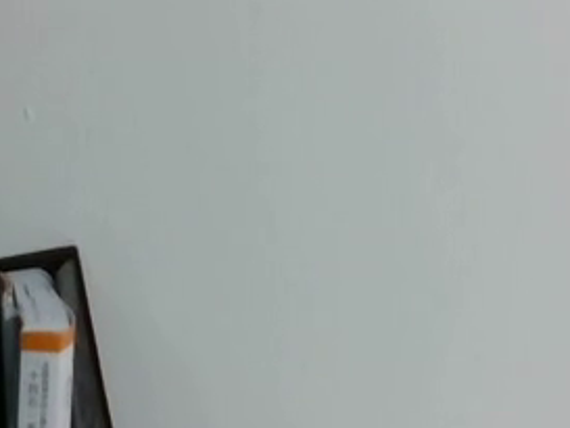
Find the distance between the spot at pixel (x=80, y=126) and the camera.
55 centimeters
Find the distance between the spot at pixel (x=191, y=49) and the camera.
55 centimeters
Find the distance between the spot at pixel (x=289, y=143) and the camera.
56 centimeters
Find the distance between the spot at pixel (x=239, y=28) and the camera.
55 centimeters
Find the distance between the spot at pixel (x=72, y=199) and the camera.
56 centimeters
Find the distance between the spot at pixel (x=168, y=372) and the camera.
57 centimeters
